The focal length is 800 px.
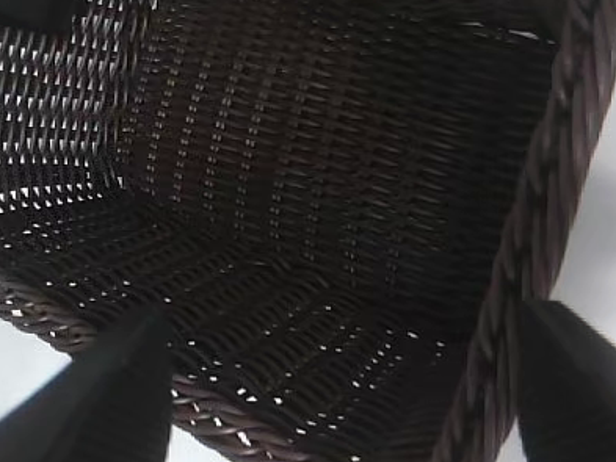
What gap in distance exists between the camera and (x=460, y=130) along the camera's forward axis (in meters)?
0.33

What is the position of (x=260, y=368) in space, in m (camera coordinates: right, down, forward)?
(-0.017, 0.049, 0.293)

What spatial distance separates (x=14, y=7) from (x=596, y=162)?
0.26 metres

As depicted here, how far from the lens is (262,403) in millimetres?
270

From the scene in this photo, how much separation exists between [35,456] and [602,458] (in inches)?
2.36

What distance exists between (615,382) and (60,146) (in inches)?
14.31

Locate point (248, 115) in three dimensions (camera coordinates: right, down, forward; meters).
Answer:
(-0.029, -0.056, 0.383)

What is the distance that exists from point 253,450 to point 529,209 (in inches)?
4.51

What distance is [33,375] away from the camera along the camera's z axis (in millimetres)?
441

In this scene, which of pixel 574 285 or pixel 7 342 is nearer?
pixel 574 285

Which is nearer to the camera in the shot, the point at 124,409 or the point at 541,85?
the point at 124,409

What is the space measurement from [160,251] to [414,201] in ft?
0.40

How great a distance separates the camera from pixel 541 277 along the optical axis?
0.657 ft

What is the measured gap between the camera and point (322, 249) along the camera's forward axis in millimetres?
359

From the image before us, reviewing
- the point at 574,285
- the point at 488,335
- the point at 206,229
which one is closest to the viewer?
the point at 488,335

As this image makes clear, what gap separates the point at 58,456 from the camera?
8.3 cm

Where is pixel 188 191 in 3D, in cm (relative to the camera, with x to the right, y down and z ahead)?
(-5.9, -1.9, 39.9)

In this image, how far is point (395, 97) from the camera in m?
0.35

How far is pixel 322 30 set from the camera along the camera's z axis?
1.206 feet

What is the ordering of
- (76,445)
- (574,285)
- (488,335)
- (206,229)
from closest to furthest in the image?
(76,445), (488,335), (574,285), (206,229)

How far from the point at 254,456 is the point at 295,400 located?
0.03 metres

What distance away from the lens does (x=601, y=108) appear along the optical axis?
19.7cm

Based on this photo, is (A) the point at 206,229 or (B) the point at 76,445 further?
(A) the point at 206,229
